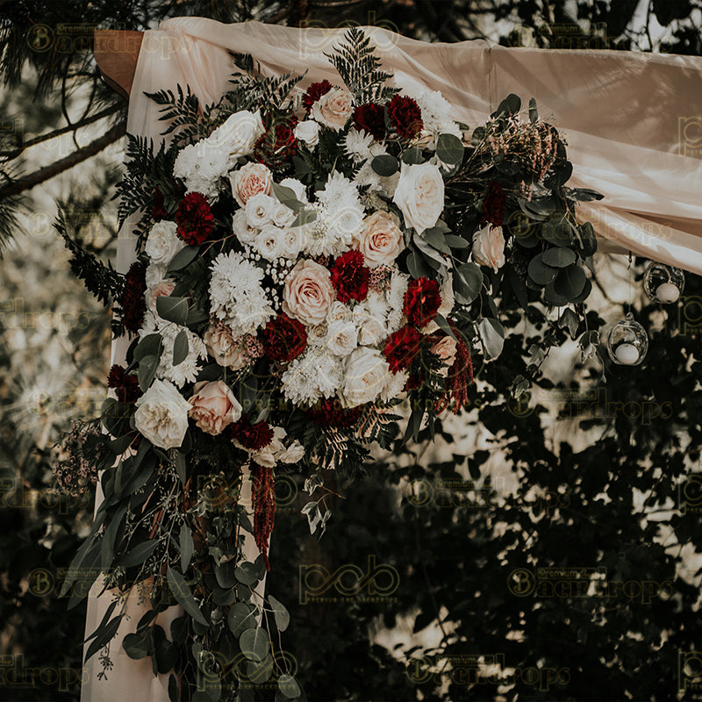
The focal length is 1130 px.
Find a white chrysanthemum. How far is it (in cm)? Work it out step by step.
Position in the image: (239, 294)
Edge pixels: (224, 254), (252, 333)
Apparent size = √((252 − 224)² + (333 − 254)²) = 84 px
Physical size ≈ 11.4 cm
Distance = focal length × physical size ÷ apparent size = 1130 × 11.4 ÷ 84 = 153.4 cm
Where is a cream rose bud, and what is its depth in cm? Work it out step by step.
Position in the image: (419, 195)
Edge pixels: (419, 163), (421, 232)
Apparent size = √((421 − 419)² + (232 − 163)²) = 69 px
Physical size ≈ 9.4 cm
Distance = focal length × physical size ÷ apparent size = 1130 × 9.4 ÷ 69 = 153.9 cm
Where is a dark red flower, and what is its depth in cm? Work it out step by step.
Position in the image: (134, 297)
Edge pixels: (132, 332), (137, 261)
Apparent size = √((137 − 132)² + (332 − 261)²) = 71 px
Physical size ≈ 10.2 cm
Distance = focal length × physical size ÷ apparent size = 1130 × 10.2 ÷ 71 = 162.3 cm
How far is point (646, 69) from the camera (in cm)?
191.7
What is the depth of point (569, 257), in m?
1.618
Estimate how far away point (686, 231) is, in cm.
190.7
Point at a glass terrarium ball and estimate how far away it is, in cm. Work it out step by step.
Position in the image: (627, 342)
Edge pixels: (626, 365), (629, 313)
Apparent size = √((629 − 626)² + (365 − 313)²) = 52 px
Physical size ≈ 8.8 cm
Distance = focal length × physical size ÷ apparent size = 1130 × 8.8 ÷ 52 = 191.2 cm
